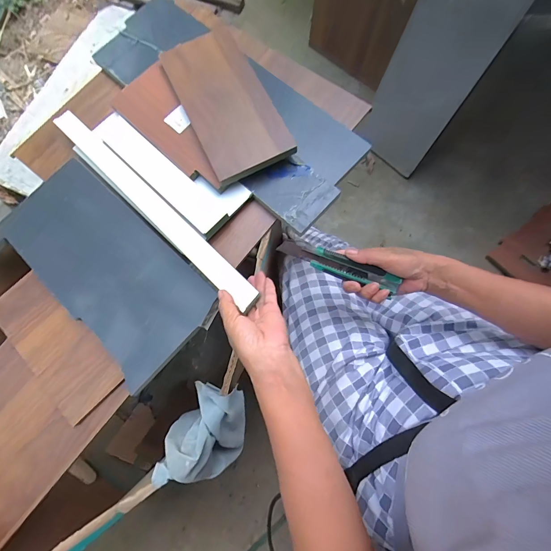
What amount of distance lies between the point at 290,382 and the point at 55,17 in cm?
229.6

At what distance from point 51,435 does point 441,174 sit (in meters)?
1.500

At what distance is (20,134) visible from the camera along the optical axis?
135.3 cm

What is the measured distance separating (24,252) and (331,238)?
0.645m

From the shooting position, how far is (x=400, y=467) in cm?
33.2

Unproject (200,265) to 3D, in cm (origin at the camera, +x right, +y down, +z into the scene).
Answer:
(-10.2, -1.3, 41.8)

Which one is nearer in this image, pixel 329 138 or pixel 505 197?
pixel 329 138

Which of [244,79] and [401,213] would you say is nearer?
[244,79]

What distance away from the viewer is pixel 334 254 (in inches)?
16.29

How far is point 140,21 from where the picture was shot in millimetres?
593

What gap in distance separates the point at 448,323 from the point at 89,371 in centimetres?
54.2

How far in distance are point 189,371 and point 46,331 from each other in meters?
0.411

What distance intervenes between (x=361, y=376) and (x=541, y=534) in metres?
0.267

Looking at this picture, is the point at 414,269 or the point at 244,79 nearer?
the point at 414,269

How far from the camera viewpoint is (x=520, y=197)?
55.69 inches

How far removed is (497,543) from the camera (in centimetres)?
16.0

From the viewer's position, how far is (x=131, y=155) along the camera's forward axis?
0.502 meters

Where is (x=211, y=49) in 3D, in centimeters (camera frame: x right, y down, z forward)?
(-11.0, -38.7, 52.7)

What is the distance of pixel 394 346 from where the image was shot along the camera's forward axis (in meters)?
0.422

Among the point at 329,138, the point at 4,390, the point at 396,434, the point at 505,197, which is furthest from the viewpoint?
the point at 505,197

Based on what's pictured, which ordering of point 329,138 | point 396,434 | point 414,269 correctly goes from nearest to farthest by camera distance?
point 396,434 < point 414,269 < point 329,138

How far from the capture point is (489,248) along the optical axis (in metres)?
1.108

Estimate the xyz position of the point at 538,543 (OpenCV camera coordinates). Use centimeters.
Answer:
(12.6, 12.8, 14.8)
